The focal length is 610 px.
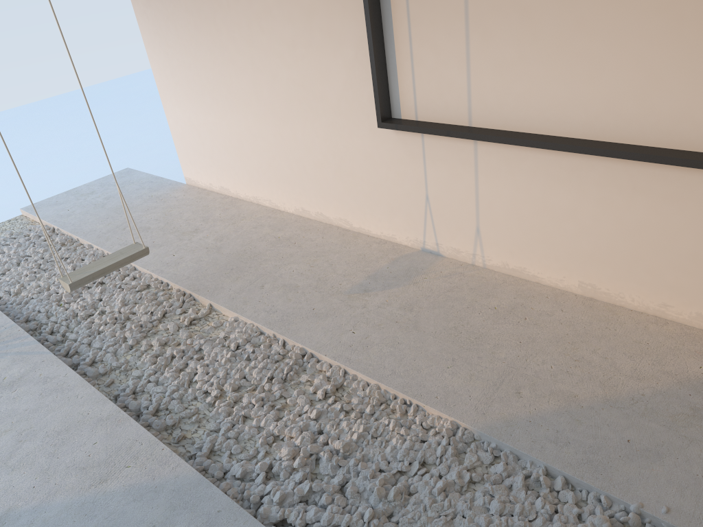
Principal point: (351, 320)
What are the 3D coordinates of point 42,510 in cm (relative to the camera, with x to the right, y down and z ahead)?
(-114, 70, 223)

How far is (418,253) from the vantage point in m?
3.62

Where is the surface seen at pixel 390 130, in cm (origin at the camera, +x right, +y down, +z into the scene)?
(22, -105, 336)

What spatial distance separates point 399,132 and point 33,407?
2.30 metres

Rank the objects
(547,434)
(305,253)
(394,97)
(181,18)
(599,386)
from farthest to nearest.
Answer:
(181,18), (305,253), (394,97), (599,386), (547,434)

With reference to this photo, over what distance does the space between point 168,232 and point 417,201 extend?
1963mm

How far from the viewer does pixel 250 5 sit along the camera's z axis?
365cm

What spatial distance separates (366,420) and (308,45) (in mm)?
2234

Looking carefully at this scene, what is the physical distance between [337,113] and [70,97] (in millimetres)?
12409

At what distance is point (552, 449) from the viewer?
7.25ft

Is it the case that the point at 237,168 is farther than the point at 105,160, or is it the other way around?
the point at 105,160

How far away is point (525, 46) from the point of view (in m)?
2.58

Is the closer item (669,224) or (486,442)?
(486,442)

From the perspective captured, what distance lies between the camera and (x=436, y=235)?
350cm

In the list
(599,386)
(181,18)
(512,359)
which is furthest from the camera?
(181,18)

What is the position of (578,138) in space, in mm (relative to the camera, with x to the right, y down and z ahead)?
(977, -786, 2610)

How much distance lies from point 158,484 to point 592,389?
173 cm

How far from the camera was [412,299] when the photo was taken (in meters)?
3.20

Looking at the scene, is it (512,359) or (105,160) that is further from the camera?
(105,160)

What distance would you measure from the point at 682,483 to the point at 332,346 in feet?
5.14

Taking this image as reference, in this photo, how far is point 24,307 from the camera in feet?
12.5

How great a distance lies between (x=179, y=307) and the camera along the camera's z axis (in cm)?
356

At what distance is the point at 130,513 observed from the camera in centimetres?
216
